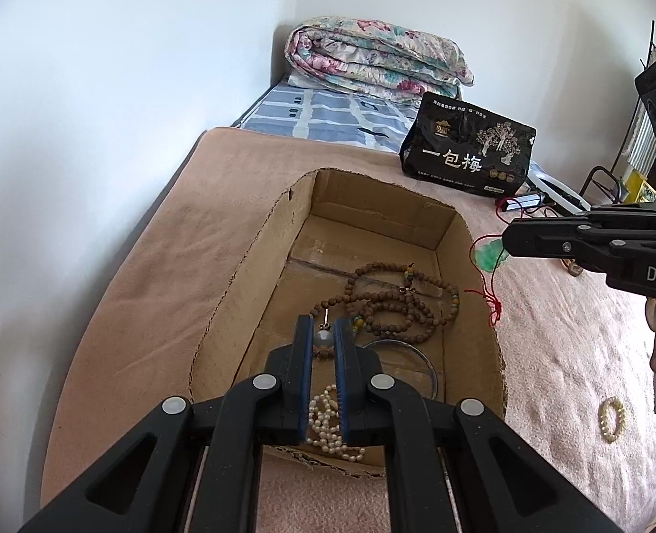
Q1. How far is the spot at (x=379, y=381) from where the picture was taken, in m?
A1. 0.080 m.

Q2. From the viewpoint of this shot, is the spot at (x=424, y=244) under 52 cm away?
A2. Yes.

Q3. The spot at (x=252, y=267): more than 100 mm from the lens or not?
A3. Yes.

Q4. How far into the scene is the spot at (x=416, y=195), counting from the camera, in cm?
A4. 29.2 cm.

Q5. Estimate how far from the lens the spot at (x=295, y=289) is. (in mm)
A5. 251 mm.

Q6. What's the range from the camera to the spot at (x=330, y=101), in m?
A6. 0.815 m.

